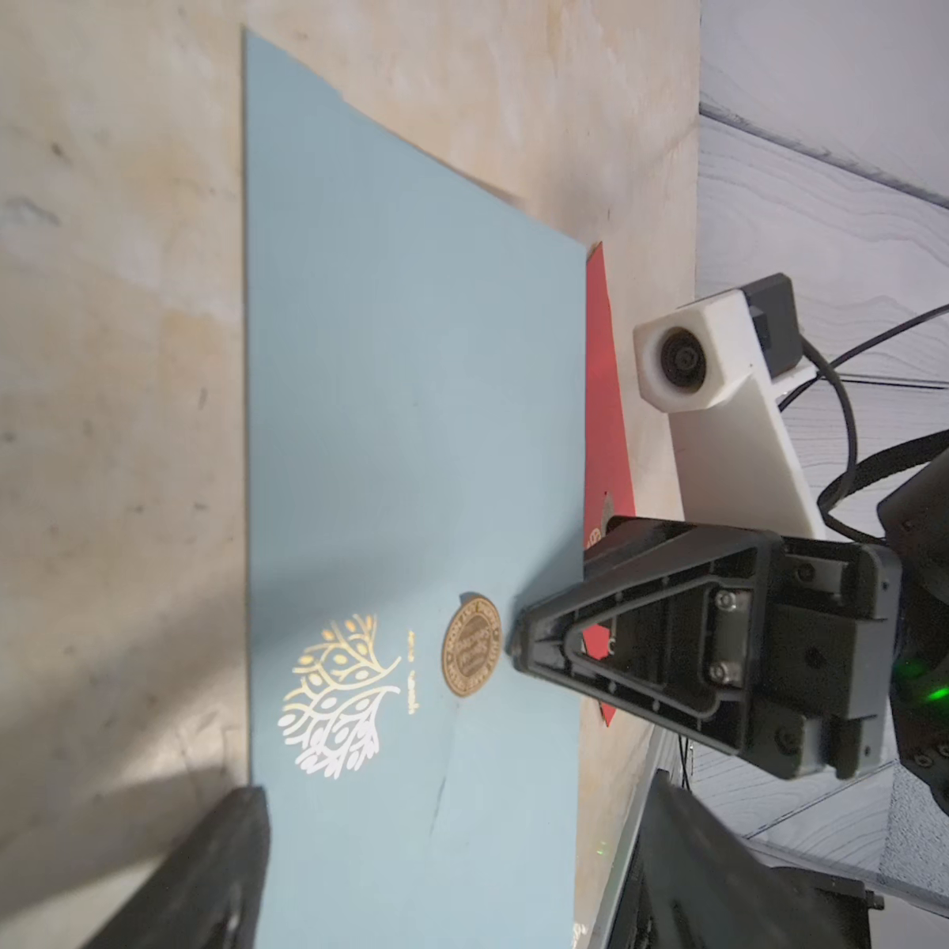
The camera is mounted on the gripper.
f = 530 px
If the photo is revealed on screen with a downward wipe, which of the gold seal or the envelope shows up first?
=> the envelope
If a horizontal line swept down the image from its top edge, which would it touch first, the envelope or the gold seal?
=> the envelope
